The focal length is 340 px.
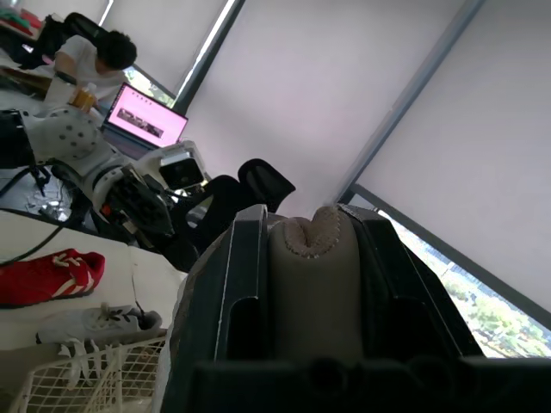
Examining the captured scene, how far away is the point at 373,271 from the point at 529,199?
1.009 meters

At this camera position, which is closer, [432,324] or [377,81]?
[432,324]

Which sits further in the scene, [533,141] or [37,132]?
[533,141]

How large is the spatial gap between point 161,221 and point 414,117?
3.281ft

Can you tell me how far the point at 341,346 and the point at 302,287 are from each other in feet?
0.046

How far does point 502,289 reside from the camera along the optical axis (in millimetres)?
868

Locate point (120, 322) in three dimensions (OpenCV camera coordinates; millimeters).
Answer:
(-225, 170, 494)

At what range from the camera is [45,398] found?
33.8 centimetres

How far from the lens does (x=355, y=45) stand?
1.300 m

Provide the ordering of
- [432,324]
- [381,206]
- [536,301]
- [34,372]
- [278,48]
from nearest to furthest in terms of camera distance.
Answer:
[432,324] < [34,372] < [536,301] < [381,206] < [278,48]

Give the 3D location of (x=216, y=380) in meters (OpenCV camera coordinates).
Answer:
(-0.009, 0.027, 0.052)

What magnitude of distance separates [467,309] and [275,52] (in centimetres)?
132.8

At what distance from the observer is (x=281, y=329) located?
0.070 metres

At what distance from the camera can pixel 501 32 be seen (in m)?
0.958

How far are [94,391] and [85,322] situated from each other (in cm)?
13.3

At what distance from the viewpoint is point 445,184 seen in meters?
1.006

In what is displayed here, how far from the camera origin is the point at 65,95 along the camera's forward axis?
55.33 inches

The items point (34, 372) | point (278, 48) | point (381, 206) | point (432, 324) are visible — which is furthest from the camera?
point (278, 48)

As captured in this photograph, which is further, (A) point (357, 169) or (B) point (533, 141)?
(A) point (357, 169)

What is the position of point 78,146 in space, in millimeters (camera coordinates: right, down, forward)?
(-209, -64, 360)

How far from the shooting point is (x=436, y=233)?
1.003m

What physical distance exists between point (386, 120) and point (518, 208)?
0.495 meters

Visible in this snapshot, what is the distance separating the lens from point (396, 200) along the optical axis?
3.627 ft
